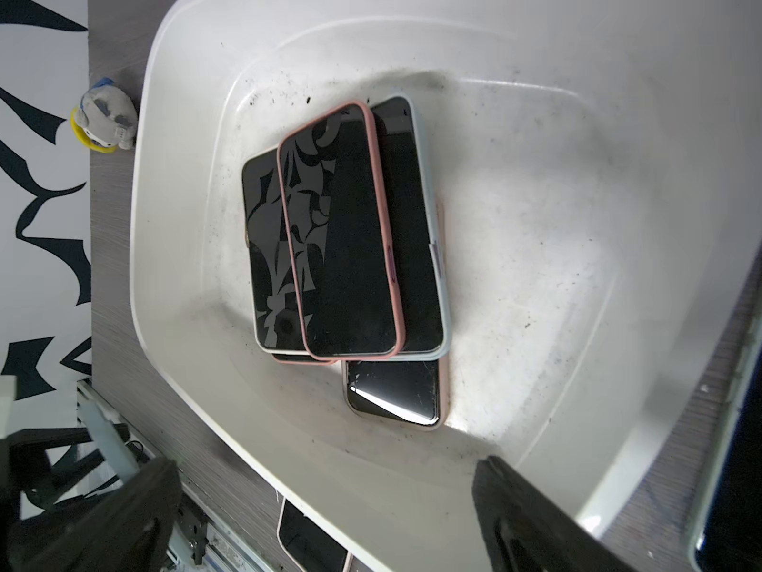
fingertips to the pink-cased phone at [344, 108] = 18.0 centimetres.
